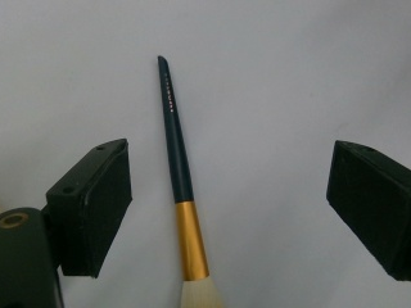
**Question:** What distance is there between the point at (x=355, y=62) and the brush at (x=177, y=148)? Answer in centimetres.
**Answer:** Best guess: 17.0 cm.

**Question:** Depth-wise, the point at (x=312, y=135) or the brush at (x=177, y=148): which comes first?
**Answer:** The brush at (x=177, y=148).

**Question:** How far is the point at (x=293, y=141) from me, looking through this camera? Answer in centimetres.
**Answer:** I'd say 20.8 cm.

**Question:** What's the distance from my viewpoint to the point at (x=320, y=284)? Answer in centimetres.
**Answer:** That's 18.6 cm.

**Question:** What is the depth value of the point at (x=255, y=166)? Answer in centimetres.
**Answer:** It's 19.8 cm away.

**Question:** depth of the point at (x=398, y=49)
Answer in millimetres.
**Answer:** Roughly 246 mm from the viewpoint.

